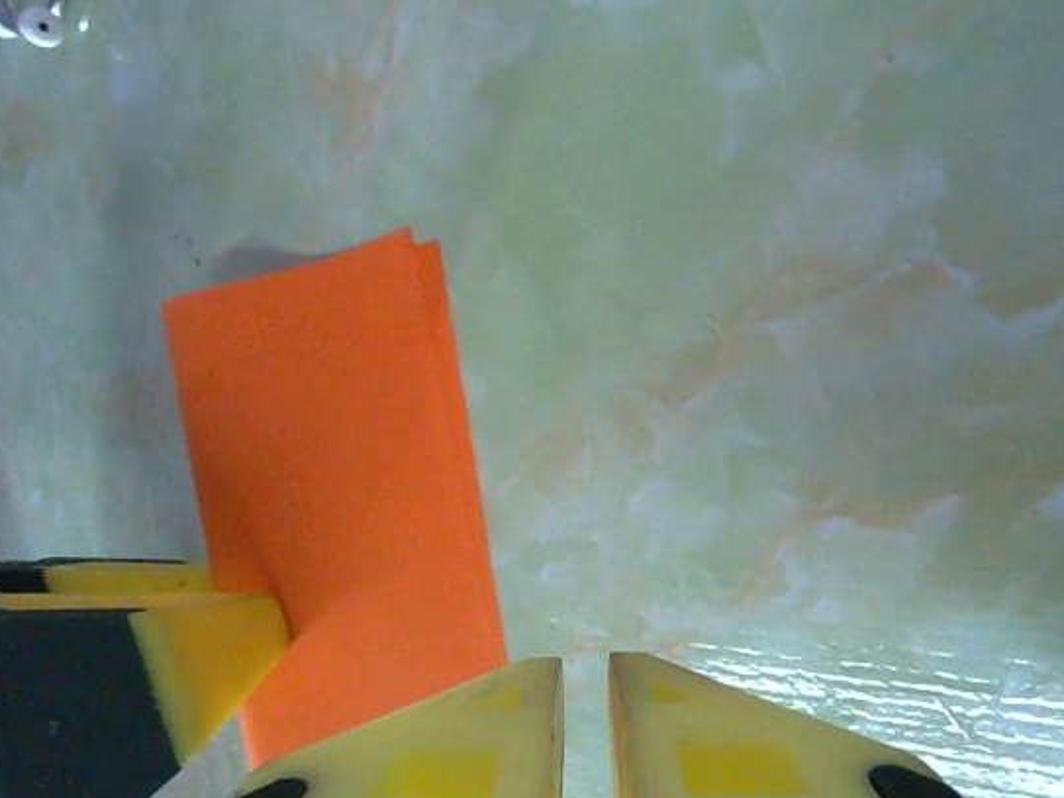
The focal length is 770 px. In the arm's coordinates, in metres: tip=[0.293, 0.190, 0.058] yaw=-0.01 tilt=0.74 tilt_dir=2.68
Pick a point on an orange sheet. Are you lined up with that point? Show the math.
Orange sheet: pixel (316, 371)
Spot straight below the gripper: (757, 579)
Error right in the image ≈ -0.114 m
Error up in the image ≈ 0.030 m
Image right, in the arm's axes = (cos(yaw), sin(yaw)) = (cos(-0.01), sin(-0.01)) = (1.000, -0.010)
Image up, in the arm's axes = (-sin(yaw), cos(yaw)) = (0.010, 1.000)
Move = error right × image right + error up × image up = -0.114 × (1.000, -0.010) + 0.030 × (0.010, 1.000) = (-0.114, 0.031) m
Goal = tip + move = (0.293, 0.190) + (-0.114, 0.031) = (0.179, 0.221) m
Length of the move = √((-0.114)² + 0.031²) = 0.118 m
Lined up (within 0.02 m)? 0.118 ≥ 0.02, so no
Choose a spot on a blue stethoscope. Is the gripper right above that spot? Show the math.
Blue stethoscope: pixel (38, 24)
Spot straight below the gripper: (757, 579)
Error right in the image ≈ -0.238 m
Error up in the image ≈ 0.138 m
Image right, in the arm's axes = (cos(yaw), sin(yaw)) = (cos(-0.01), sin(-0.01)) = (1.000, -0.010)
Image up, in the arm's axes = (-sin(yaw), cos(yaw)) = (0.010, 1.000)
Move = error right × image right + error up × image up = -0.238 × (1.000, -0.010) + 0.138 × (0.010, 1.000) = (-0.237, 0.140) m
Goal = tip + move = (0.293, 0.190) + (-0.237, 0.140) = (0.056, 0.330) m
Length of the move = √((-0.237)² + 0.140²) = 0.275 m
Lined up (within 0.02 m)? 0.275 ≥ 0.02, so no
